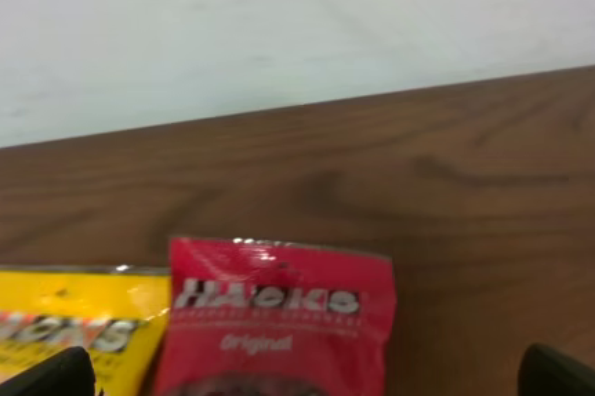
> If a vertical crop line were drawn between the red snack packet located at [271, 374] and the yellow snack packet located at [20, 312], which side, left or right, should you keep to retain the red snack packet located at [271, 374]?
right
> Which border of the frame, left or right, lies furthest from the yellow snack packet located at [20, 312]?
right
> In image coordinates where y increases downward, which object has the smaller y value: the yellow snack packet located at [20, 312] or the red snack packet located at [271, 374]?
the yellow snack packet
